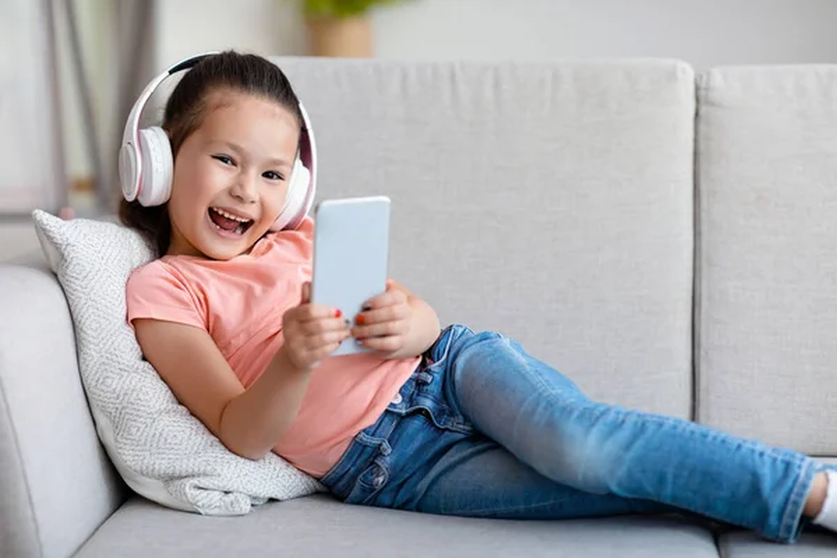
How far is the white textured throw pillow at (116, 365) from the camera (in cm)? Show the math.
Opposite edges: (34, 210), (250, 512)
Actual size ~ 35.7 cm
Size in pixels = sqrt((250 - 34)**2 + (512 - 210)**2) = 371 px
Focal length ~ 1960 px
Distance = focal length * actual size / size in pixels = 1960 * 35.7 / 371 = 188.6 cm
